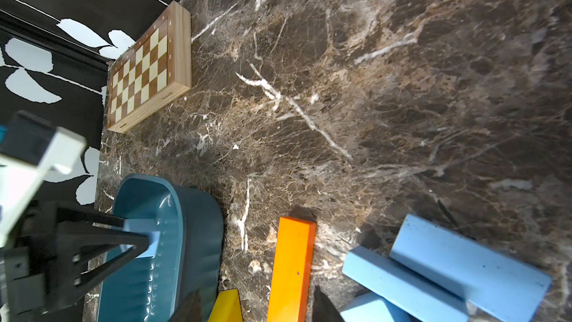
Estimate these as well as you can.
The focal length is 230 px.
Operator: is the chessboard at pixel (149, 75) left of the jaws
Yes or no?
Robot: yes
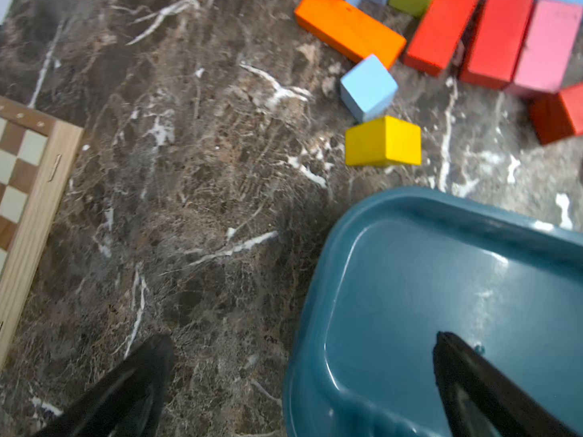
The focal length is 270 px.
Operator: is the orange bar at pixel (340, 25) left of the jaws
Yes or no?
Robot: no
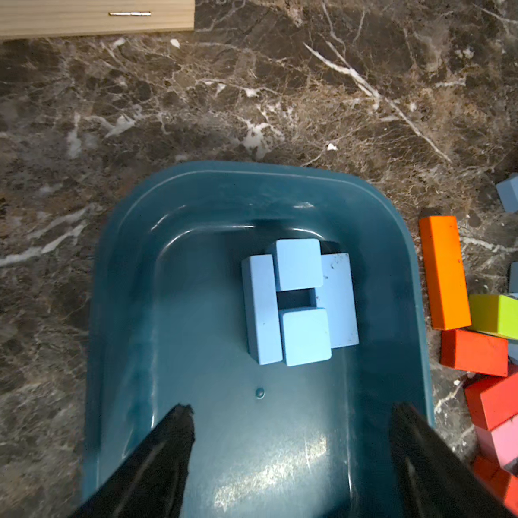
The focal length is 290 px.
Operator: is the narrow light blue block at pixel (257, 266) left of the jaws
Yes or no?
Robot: yes
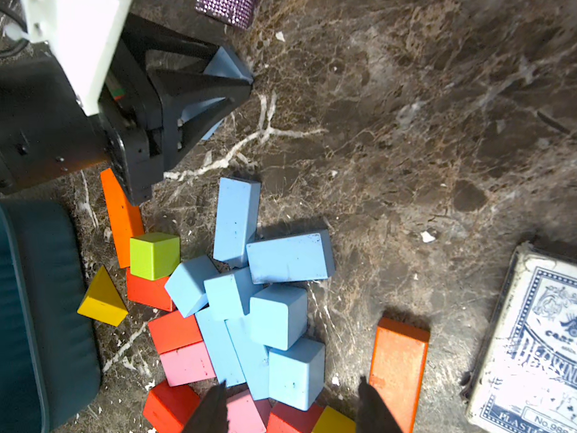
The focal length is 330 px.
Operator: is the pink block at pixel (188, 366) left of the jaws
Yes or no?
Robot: yes
